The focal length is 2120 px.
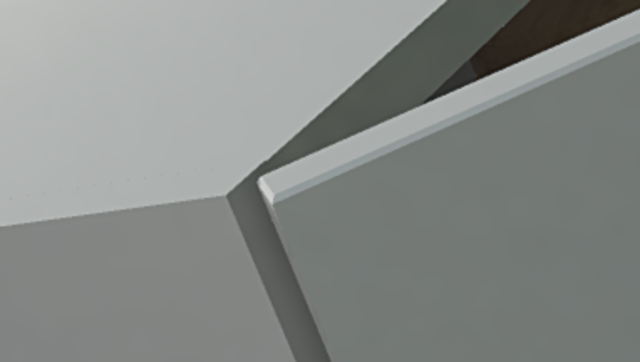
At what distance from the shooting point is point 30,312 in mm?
390

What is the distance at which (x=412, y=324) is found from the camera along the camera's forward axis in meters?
0.354

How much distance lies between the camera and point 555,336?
36.0 centimetres

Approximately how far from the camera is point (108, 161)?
398 mm

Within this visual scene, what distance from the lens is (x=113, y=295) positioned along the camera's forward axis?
1.238ft

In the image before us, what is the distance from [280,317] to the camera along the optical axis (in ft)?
1.181

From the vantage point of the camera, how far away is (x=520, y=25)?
1.936 ft
